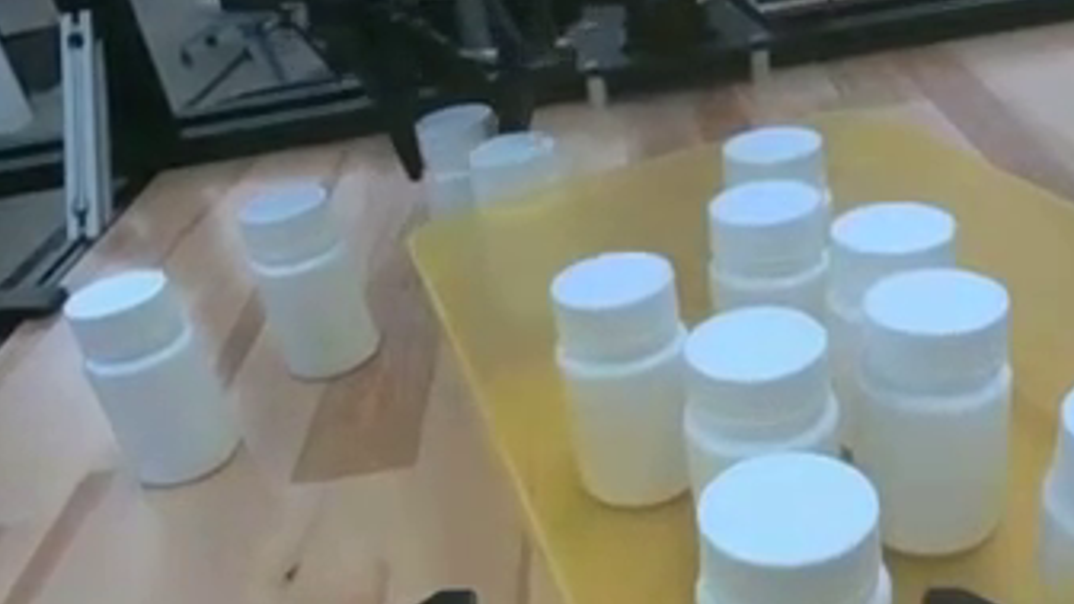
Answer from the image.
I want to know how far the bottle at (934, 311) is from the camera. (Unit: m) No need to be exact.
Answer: 0.26
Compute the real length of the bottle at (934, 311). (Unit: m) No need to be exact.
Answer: 0.08
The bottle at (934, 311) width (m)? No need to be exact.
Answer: 0.04
